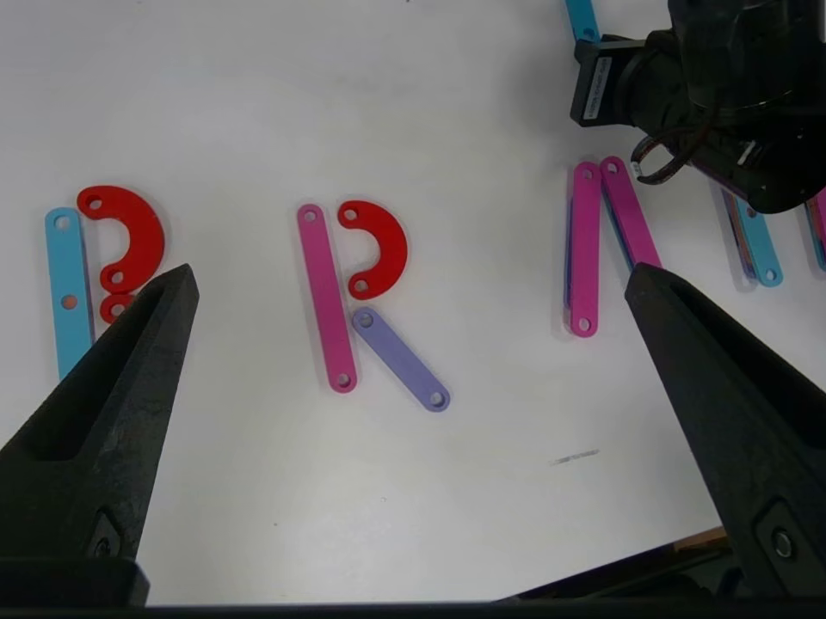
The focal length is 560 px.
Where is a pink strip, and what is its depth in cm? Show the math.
Pixel: (309, 216)
Edges: (308, 204), (346, 392)
Apparent size = sqrt((346 - 308)^2 + (392 - 204)^2) = 192 px
Physical size ≈ 13.0 cm
Distance from the camera = focal length * physical size / apparent size = 560 * 13.0 / 192 = 37.9 cm
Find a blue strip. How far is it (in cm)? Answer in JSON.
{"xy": [72, 312], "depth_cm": 33.8}
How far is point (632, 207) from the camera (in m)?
0.413
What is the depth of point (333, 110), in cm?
39.9
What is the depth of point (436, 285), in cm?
38.9
